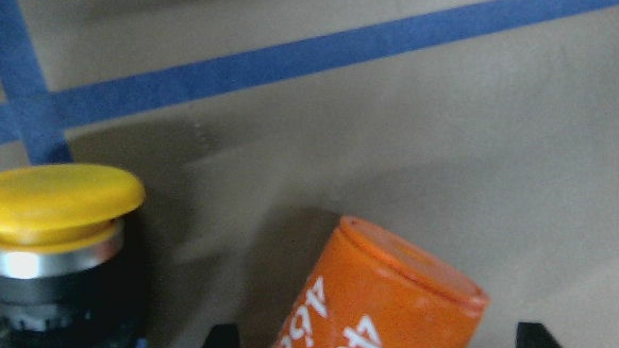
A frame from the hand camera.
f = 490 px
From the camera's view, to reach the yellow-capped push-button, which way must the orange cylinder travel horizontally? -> left
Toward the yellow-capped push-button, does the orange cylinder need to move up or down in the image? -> up
